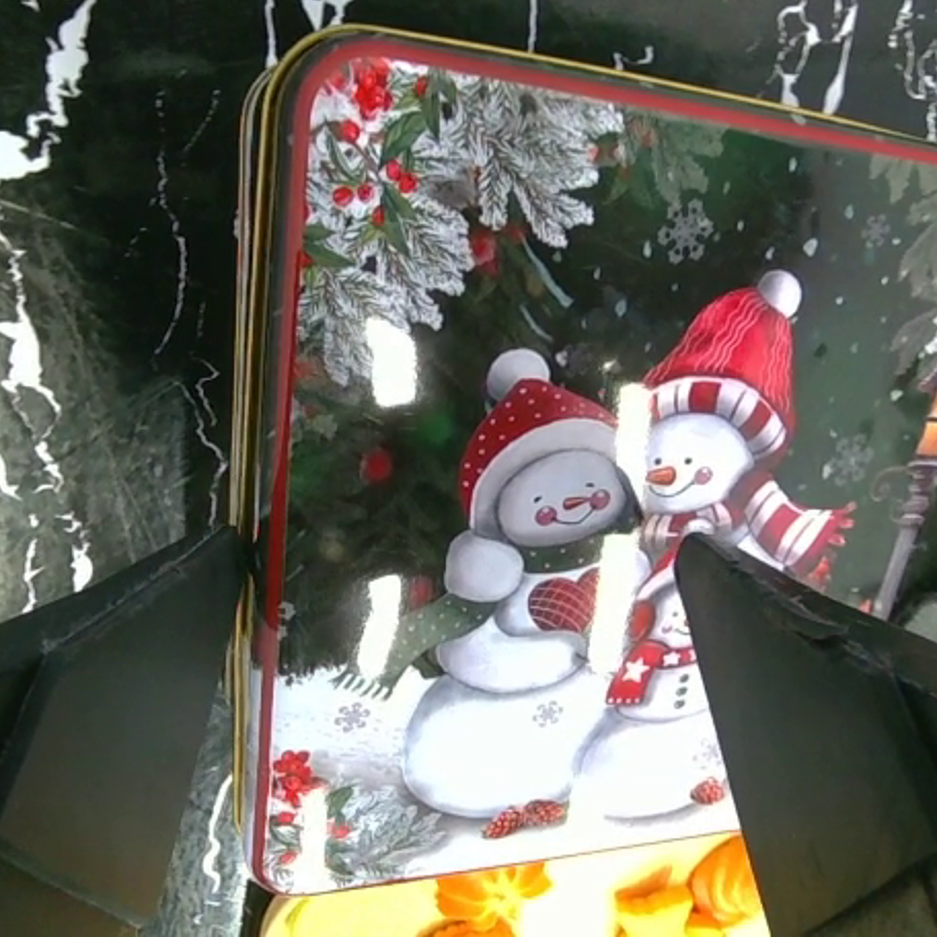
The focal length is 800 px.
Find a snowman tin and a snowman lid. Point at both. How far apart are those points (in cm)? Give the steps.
Snowman tin: at (574, 319), depth ≈ 14.1 cm
Snowman lid: at (537, 422), depth ≈ 14.5 cm
Offset across the image ≈ 1.9 cm
Depth offset = 14.5 - 14.1 = 0.4 cm
Distance = √(offset across the image² + depth offset²) = √(1.9² + 0.4²) = 1.9 cm
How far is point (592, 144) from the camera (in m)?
0.132
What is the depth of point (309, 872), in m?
0.164
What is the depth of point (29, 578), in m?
0.186
